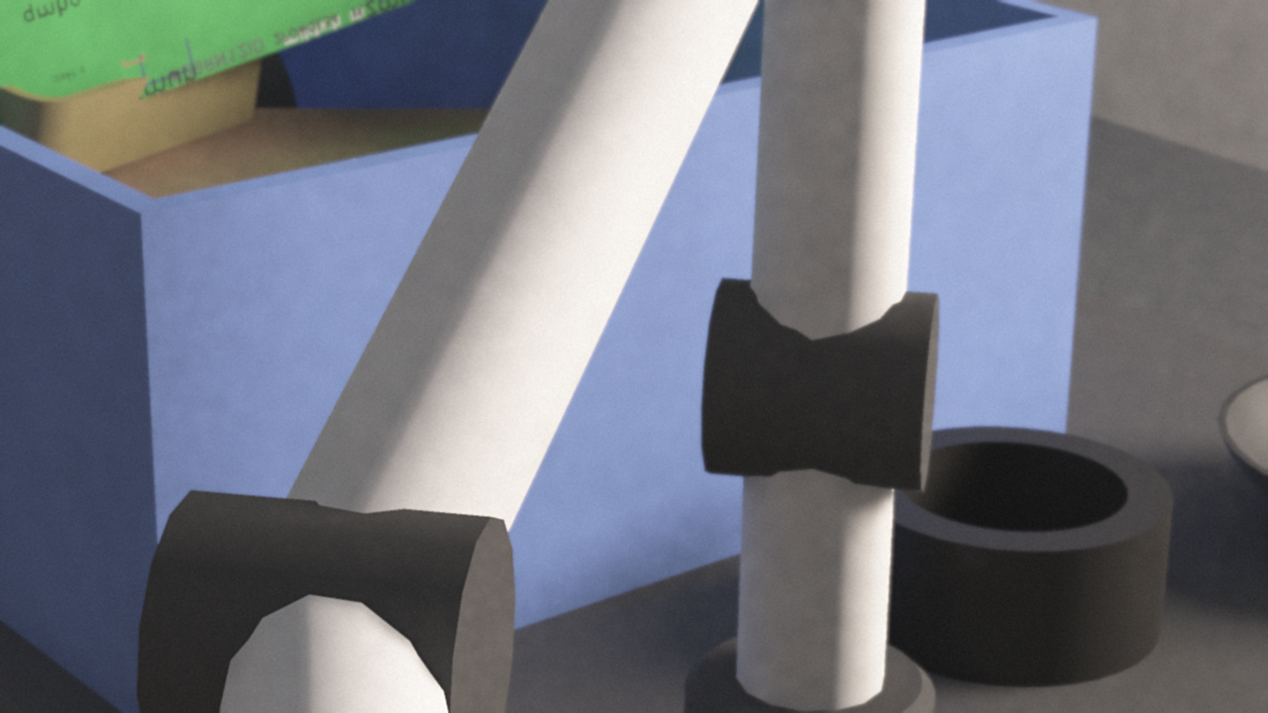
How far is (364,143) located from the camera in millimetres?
1193

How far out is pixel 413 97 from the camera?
1.36 m

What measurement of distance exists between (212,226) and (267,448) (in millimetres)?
75

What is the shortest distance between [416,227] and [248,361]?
2.68 inches

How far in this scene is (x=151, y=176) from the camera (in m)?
1.14

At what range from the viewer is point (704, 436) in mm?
757

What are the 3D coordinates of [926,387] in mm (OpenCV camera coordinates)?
(80, 9, 748)

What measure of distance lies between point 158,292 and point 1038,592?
292 millimetres

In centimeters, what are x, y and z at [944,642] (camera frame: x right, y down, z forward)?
(10.0, 9.2, 88.0)

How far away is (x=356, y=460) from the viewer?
54.0 centimetres

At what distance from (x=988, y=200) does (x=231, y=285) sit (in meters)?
0.32

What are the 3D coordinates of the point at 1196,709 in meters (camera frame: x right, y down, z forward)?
(0.178, 0.112, 0.866)

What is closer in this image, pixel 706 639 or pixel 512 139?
pixel 512 139

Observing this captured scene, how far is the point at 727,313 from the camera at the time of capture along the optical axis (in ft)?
2.48

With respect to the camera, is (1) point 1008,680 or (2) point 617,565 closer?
(1) point 1008,680

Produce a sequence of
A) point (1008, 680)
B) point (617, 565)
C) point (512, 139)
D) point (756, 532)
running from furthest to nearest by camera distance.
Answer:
point (617, 565) > point (1008, 680) > point (756, 532) > point (512, 139)

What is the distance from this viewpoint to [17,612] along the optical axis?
900 mm

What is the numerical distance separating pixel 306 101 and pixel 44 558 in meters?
0.60

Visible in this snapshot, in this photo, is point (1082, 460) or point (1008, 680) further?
point (1082, 460)

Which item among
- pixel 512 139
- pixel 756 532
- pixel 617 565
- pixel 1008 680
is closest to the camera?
pixel 512 139

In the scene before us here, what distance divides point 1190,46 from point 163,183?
334.4 centimetres

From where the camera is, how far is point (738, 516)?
0.96 metres

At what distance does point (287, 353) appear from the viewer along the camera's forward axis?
2.689 feet
